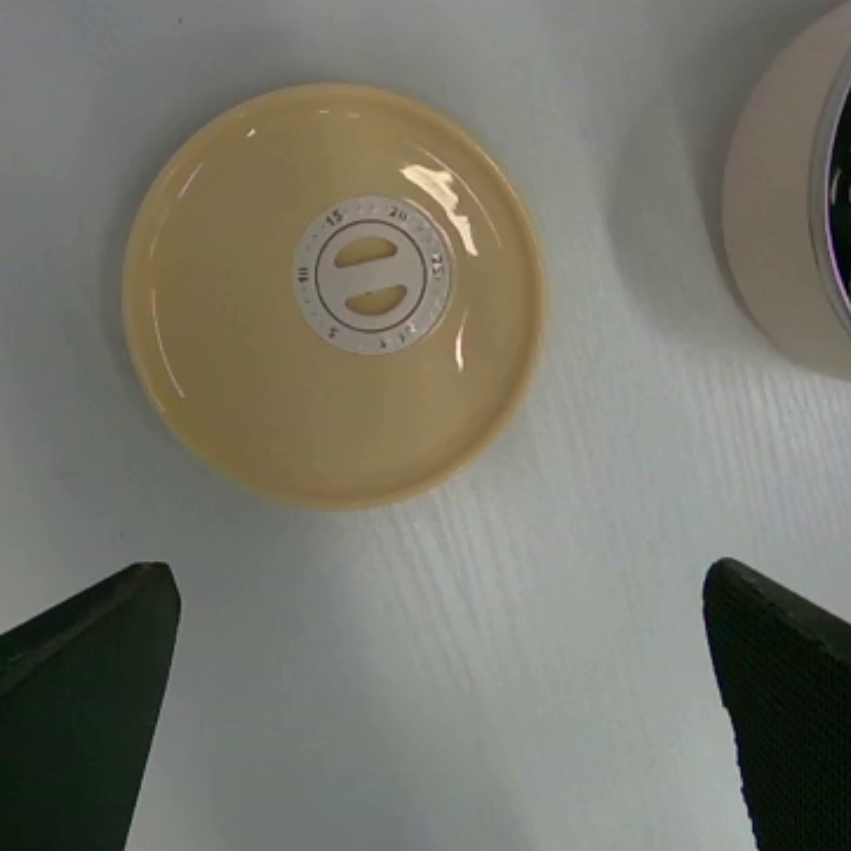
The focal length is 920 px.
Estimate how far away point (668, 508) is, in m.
0.288
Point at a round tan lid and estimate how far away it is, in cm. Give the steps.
Pixel: (332, 287)
Endpoints: (184, 146), (483, 446)
Span in the image = √((483 - 184)² + (446 - 146)²) = 424 px
Actual span ≈ 11.5 cm
Depth = focal length · actual span / span in the image = 920 · 11.5 / 424 = 25.0 cm
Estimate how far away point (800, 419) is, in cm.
28.7
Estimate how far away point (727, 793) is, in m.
0.314
